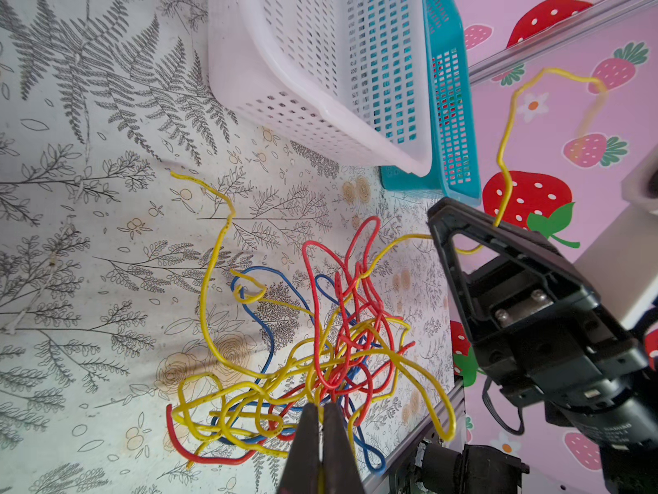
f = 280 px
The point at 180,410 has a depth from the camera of 18.4 cm.
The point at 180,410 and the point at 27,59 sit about 21.3 cm from each other.
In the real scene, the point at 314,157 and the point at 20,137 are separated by 24.5 cm, point to point.
